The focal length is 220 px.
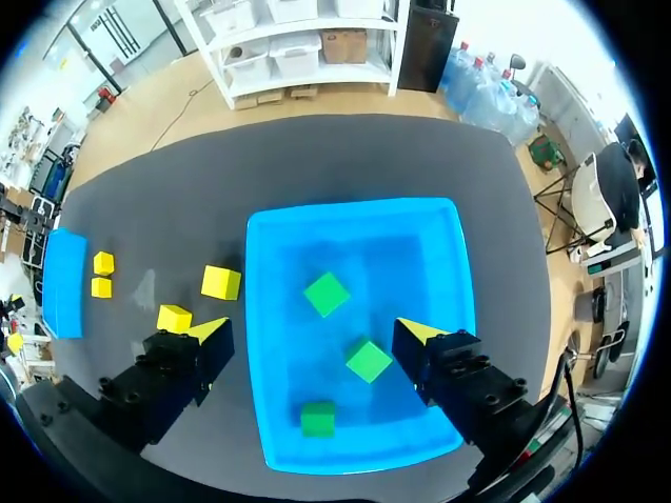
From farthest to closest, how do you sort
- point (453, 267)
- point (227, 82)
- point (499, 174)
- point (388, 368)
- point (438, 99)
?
point (438, 99), point (227, 82), point (499, 174), point (388, 368), point (453, 267)

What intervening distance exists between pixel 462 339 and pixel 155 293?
0.330 meters

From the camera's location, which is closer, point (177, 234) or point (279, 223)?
point (279, 223)

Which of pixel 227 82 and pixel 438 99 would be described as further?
pixel 438 99

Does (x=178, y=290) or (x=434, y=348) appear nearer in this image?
(x=434, y=348)

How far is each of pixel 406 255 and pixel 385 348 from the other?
9.7 centimetres

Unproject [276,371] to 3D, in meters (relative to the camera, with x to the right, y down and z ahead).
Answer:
(-0.051, 0.108, 0.173)

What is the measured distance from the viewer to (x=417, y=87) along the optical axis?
1152mm

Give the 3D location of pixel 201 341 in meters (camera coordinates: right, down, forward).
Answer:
(-0.050, 0.035, 0.068)

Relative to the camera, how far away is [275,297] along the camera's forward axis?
0.203 metres

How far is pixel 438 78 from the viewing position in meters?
1.040

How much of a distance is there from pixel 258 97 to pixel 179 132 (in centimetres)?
67.3

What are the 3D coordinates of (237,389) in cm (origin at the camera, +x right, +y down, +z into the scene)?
(-10.7, 15.7, 19.7)

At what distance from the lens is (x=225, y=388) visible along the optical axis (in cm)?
19.7

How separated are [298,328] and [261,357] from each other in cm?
6.9

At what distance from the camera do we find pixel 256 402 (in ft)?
0.427

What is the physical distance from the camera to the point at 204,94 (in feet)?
4.192

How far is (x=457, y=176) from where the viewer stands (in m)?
0.247

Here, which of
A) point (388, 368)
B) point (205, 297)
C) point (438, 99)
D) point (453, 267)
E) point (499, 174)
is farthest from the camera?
point (438, 99)

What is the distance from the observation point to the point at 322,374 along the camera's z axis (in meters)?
0.200

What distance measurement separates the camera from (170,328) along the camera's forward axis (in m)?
0.185

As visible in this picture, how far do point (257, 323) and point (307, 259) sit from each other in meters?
0.092

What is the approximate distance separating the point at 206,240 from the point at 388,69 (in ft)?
4.917
